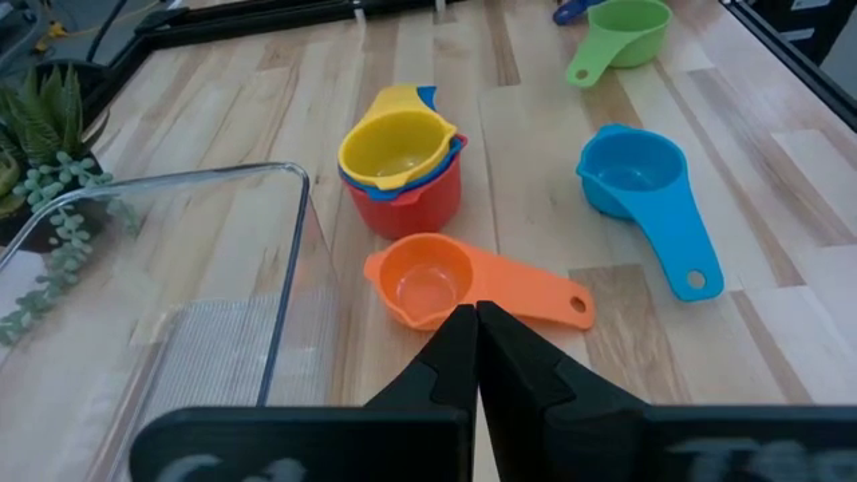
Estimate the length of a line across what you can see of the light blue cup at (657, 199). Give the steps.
Actual span ≈ 12.0 cm
Endpoints: (596, 134), (721, 268)
Span in the image = √((721 − 596)² + (268 − 134)²) = 183 px
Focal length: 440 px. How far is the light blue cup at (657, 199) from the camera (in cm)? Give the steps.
Distance = focal length × actual span ÷ span in the image = 440 × 12.0 ÷ 183 = 28.9 cm
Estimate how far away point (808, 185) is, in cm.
29.3
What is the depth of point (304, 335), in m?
0.276
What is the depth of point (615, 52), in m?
0.371
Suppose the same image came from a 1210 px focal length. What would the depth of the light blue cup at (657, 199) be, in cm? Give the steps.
Distance = focal length × actual span ÷ span in the image = 1210 × 12.0 ÷ 183 = 79.3 cm
